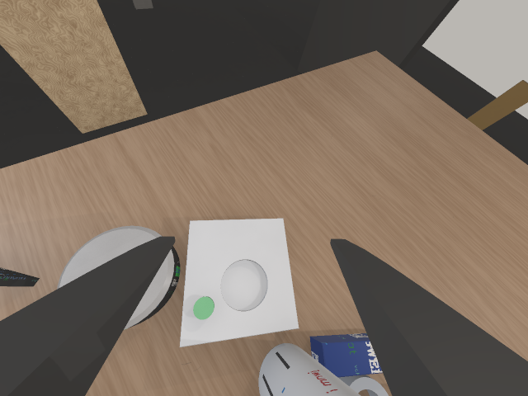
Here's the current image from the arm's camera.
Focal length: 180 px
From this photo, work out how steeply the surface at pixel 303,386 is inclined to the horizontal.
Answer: 90 deg
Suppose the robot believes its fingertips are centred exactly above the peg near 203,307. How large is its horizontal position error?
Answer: 2.1 inches
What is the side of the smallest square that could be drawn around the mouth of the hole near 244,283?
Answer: 1.8 inches
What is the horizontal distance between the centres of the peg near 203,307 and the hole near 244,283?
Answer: 1.6 inches
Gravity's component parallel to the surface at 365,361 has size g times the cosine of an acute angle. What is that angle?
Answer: 90 deg
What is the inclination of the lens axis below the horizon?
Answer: 62 deg
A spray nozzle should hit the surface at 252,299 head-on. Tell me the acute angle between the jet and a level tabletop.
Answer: 90 deg
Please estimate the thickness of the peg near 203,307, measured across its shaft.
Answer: 0.7 inches
